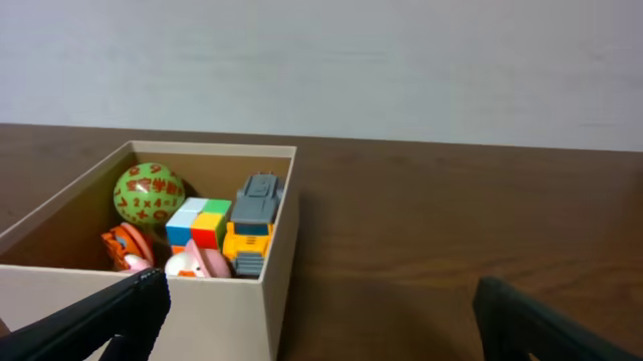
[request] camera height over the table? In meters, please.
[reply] 0.248 meters.
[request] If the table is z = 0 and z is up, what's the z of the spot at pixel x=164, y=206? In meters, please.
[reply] 0.063 meters.
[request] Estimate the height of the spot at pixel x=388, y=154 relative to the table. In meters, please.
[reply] 0.000 meters.
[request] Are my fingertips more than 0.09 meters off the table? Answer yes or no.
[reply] Yes.
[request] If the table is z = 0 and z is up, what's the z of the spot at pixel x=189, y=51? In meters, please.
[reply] 0.150 meters.
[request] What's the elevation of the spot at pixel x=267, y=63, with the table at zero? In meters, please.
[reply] 0.134 meters.
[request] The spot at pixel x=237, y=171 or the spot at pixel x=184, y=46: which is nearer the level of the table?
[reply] The spot at pixel x=237, y=171.
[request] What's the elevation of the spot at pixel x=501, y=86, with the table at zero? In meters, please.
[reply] 0.108 meters.
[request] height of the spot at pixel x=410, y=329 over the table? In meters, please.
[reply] 0.000 meters.
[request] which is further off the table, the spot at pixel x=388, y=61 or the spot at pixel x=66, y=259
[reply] The spot at pixel x=388, y=61.
